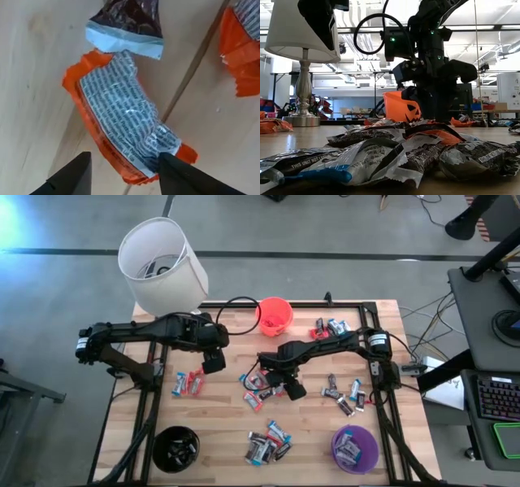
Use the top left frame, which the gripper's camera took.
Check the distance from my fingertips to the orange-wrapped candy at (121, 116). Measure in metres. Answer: The gap is 0.029 m.
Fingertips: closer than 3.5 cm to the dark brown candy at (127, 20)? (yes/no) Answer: no
